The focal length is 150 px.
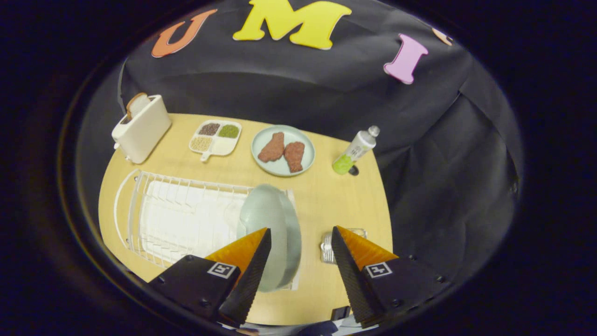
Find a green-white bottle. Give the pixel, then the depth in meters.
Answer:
(355, 151), 0.417 meters

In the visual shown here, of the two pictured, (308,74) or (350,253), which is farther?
(308,74)

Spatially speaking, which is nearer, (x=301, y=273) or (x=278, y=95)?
(x=301, y=273)

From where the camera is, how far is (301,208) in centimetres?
40.6

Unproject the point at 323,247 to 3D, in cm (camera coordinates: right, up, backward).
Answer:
(5.2, -21.2, -32.1)

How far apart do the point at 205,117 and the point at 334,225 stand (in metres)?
0.670

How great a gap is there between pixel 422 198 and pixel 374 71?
2.500 ft

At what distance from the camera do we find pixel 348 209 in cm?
44.5

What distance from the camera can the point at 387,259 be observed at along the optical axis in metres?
0.075

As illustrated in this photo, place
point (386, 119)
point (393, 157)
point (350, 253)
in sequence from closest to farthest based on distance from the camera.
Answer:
point (350, 253), point (386, 119), point (393, 157)

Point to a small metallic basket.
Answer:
(329, 247)

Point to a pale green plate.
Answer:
[275, 224]

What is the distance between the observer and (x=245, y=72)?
396 millimetres

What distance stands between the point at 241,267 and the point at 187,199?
0.350 m

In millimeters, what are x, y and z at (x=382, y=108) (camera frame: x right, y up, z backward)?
(366, 336, -558)

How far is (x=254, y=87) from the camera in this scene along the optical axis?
1.529ft

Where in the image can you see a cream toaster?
(142,128)

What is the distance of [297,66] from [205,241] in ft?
2.176

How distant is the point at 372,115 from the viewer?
60.1 centimetres

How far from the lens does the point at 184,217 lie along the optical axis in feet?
0.895

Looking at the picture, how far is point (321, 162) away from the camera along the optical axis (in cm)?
53.1

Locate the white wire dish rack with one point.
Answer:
[172, 214]
